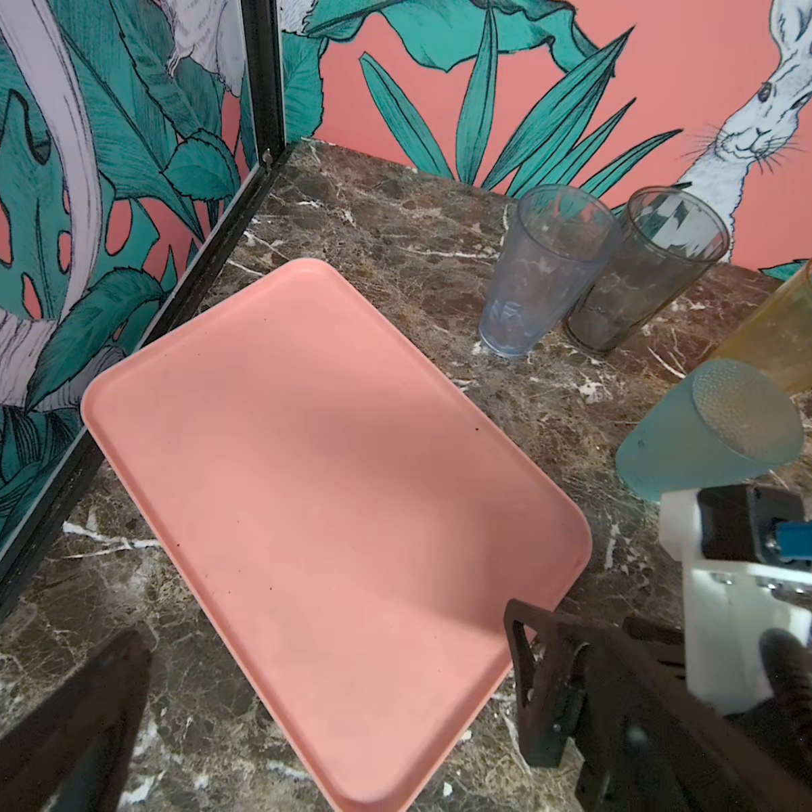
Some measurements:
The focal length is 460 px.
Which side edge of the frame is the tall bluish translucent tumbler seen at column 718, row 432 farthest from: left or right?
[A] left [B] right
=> A
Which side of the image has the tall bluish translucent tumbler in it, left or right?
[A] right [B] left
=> A
